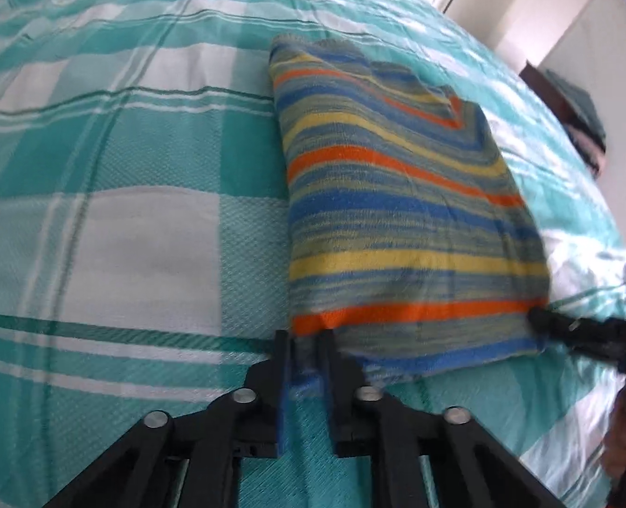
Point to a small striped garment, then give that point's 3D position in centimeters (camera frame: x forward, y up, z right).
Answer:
(396, 199), at (14.0, 2.8, 4.3)

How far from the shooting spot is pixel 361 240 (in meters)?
0.13

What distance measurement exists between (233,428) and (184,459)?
0.77 inches

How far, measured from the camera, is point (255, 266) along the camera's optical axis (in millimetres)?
139

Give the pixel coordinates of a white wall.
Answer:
[621,50]

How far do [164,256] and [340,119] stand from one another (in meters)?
0.12

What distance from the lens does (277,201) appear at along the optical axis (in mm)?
161

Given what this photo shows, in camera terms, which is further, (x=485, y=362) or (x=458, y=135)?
(x=458, y=135)

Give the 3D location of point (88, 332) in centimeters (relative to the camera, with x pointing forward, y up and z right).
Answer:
(9.7, -3.5, -10.1)

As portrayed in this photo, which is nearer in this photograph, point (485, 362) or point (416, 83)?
point (485, 362)

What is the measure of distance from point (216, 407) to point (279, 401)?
1.8cm

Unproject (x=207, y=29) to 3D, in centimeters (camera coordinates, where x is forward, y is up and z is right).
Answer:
(24.0, 26.3, -11.8)

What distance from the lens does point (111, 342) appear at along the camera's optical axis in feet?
0.33

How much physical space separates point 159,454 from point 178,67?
0.28 metres

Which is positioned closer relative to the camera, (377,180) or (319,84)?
(377,180)

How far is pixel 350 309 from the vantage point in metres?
0.12

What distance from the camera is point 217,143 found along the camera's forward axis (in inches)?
6.71

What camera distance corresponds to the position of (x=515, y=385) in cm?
14.9

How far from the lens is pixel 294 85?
172mm
